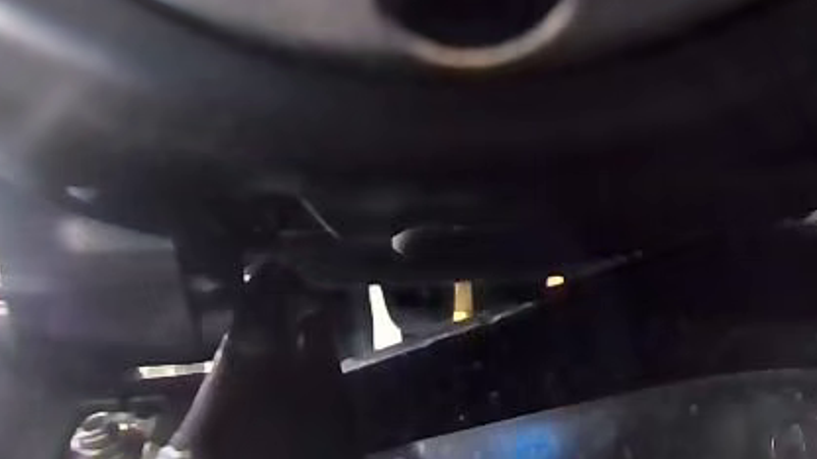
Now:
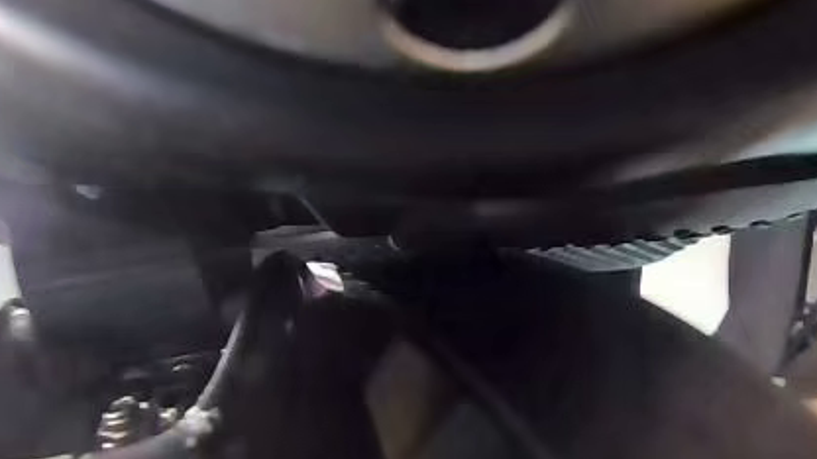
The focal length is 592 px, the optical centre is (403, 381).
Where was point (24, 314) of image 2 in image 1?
on the gripper
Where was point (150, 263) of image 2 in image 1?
moved
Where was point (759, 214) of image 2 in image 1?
moved
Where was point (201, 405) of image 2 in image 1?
moved
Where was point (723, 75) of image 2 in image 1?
on the gripper
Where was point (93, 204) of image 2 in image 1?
on the gripper
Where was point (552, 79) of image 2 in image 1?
on the gripper
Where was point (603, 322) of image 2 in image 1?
moved
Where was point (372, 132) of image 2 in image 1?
on the gripper
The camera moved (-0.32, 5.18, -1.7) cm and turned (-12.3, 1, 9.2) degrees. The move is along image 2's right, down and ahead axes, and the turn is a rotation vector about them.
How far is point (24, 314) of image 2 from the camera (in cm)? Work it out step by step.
Match in image 1: it moves with the camera, so can't triangulate
Depth ≈ 6.9 cm
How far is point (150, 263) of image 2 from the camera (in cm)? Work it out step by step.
Match in image 1: it moved, so can't triangulate
Depth ≈ 6.5 cm
